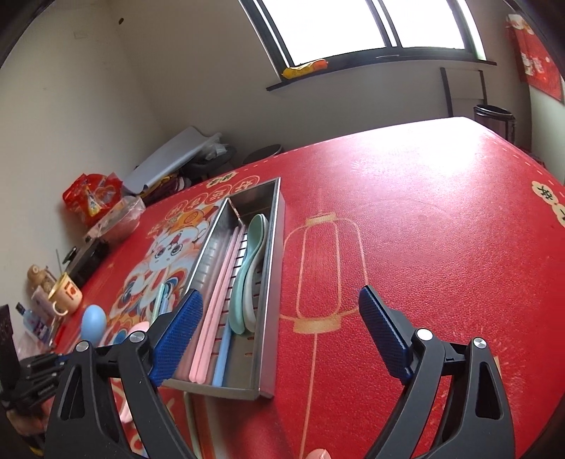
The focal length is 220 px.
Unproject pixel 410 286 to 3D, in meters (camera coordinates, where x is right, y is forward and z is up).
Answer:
(0.109, 0.153, -0.043)

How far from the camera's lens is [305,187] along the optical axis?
1.141 feet

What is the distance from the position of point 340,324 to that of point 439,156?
315mm

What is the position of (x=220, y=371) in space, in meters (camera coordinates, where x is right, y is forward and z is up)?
(-0.049, 0.154, -0.116)

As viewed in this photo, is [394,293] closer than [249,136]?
Yes

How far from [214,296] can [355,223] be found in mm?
178

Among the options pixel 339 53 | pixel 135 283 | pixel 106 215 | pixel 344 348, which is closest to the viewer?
pixel 344 348

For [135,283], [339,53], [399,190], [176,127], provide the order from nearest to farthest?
[399,190]
[135,283]
[339,53]
[176,127]

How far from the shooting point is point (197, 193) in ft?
1.877

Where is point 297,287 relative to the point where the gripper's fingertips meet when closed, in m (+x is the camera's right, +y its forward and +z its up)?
(0.017, 0.073, -0.014)

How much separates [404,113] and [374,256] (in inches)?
47.31

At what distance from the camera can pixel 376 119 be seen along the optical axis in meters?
1.007

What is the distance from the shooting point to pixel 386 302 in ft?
0.500

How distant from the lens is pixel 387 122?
1.002 metres

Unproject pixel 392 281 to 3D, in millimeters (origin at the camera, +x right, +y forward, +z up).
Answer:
(97, 164, -39)

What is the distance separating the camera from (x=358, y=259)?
7.83 inches

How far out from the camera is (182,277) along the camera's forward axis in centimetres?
28.9

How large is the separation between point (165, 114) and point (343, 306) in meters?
1.551

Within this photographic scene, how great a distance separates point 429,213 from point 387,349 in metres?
0.189

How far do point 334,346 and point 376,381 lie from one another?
4.3 centimetres

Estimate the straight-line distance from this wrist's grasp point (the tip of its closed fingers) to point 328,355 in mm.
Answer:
64

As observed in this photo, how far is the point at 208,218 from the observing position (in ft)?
1.338

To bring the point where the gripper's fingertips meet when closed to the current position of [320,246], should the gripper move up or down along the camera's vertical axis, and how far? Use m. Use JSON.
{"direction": "up", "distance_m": 0.024}

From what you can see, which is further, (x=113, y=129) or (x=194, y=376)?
(x=113, y=129)

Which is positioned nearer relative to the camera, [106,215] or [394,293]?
[394,293]

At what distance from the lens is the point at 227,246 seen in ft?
0.971

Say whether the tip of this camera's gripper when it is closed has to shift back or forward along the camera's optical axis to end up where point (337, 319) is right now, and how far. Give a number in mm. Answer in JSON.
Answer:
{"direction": "forward", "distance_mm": 32}
